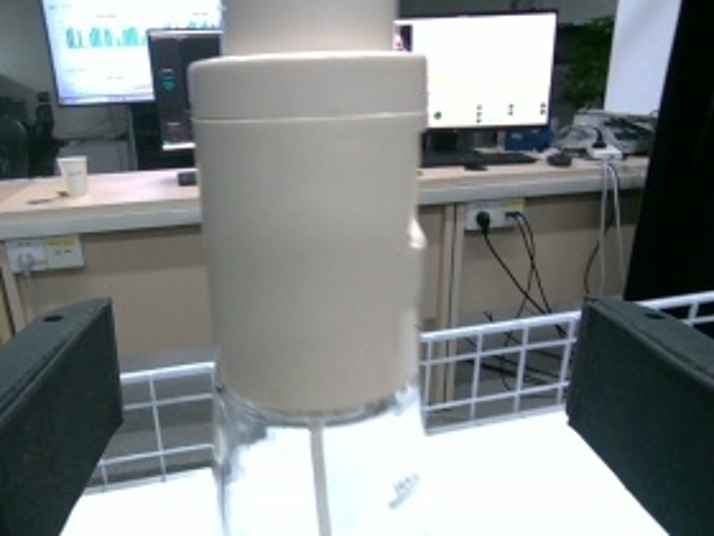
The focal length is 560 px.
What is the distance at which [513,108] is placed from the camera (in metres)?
1.799

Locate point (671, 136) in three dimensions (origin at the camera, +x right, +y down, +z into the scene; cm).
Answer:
(67.9, -28.5, 128.0)

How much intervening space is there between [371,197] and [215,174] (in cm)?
2.7

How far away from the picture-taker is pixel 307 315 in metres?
0.096

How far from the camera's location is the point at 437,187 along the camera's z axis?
1471mm

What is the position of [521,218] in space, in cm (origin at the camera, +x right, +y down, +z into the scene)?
(44.7, -13.6, 158.1)

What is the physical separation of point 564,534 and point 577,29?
13.068 ft

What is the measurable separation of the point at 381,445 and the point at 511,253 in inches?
62.16

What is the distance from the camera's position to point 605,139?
1738mm

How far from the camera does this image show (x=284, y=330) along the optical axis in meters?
0.097

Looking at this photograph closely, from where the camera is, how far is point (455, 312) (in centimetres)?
162.6

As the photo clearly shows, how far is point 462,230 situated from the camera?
5.084ft

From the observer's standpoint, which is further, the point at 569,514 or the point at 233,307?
the point at 569,514

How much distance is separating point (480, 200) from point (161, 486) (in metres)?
1.379

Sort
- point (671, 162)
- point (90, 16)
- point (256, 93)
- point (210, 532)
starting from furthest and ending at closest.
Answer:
point (90, 16)
point (671, 162)
point (210, 532)
point (256, 93)

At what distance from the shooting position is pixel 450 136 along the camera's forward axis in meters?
1.839

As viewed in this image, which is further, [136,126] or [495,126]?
[136,126]
